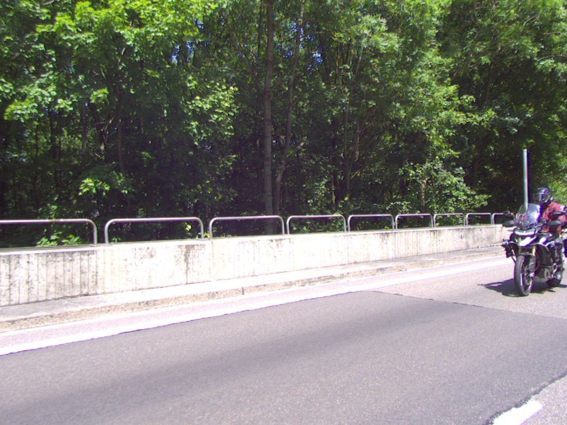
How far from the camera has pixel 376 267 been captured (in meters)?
11.5

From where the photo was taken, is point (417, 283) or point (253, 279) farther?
point (417, 283)

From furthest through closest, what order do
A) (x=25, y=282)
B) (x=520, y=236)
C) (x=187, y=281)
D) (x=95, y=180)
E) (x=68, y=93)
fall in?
(x=95, y=180), (x=68, y=93), (x=520, y=236), (x=187, y=281), (x=25, y=282)

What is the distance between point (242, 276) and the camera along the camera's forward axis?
9.49 meters

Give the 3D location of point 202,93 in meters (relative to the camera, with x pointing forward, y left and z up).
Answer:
(12.44, 2.02, 2.85)

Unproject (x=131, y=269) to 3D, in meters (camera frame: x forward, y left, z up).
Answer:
(7.80, 2.38, -0.86)

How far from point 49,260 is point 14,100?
3.85 metres

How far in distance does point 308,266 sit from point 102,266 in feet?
15.5

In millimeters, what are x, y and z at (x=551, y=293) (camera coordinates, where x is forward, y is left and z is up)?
(9131, -4457, -1291)

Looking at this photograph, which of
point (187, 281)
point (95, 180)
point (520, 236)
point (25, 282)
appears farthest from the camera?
point (95, 180)

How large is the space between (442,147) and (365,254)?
14974 mm

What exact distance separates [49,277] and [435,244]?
11.1m

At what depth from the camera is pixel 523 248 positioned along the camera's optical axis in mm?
9356

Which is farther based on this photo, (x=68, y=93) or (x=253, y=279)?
(x=68, y=93)

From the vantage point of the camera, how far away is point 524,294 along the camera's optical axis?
9.01 meters

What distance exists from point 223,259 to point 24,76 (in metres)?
5.93

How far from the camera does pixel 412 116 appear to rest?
21786 mm

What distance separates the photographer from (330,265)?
11337 mm

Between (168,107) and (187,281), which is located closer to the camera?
(187,281)

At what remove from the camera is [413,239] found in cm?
1407

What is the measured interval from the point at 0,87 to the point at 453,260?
11617 millimetres

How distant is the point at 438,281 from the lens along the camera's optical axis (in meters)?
10.3

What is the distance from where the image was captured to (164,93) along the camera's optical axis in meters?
12.7
